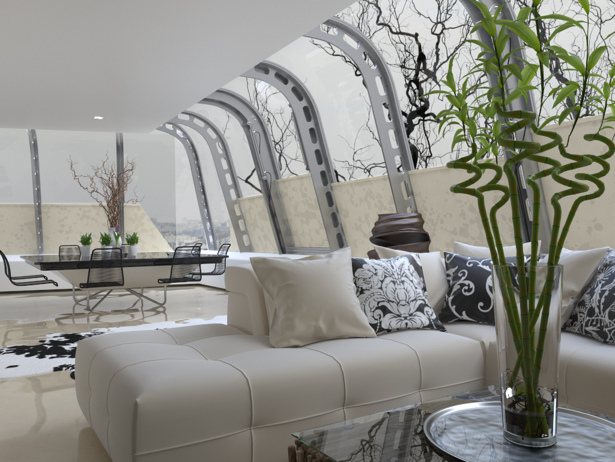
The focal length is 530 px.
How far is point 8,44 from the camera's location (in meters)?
5.10

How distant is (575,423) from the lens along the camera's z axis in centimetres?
170

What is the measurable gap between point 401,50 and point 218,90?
3417mm

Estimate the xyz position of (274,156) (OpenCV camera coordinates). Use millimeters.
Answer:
(-530, -1188, 8463)

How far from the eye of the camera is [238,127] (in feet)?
29.9

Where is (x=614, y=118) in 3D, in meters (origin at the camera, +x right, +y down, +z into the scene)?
(0.91, -0.33, 1.59)

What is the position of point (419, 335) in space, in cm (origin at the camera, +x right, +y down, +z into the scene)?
(60, 56, 287)

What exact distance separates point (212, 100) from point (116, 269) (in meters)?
2.90

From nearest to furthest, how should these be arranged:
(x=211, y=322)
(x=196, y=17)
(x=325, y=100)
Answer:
(x=196, y=17)
(x=211, y=322)
(x=325, y=100)

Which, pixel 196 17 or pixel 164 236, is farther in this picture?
pixel 164 236

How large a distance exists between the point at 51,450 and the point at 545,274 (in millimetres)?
2425

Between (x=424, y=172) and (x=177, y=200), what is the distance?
684 centimetres

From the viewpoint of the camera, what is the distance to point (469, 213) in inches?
213

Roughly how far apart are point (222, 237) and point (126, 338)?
849 cm

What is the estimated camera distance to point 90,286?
21.1ft

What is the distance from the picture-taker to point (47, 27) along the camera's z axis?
4702mm

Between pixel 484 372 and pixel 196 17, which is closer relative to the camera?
pixel 484 372

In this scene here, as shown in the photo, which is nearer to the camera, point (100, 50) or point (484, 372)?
point (484, 372)

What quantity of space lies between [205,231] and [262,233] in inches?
92.9

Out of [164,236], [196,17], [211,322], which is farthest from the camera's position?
[164,236]

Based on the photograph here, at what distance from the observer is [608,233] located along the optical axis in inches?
169

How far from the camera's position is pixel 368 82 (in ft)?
18.9

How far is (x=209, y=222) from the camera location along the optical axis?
11594 mm
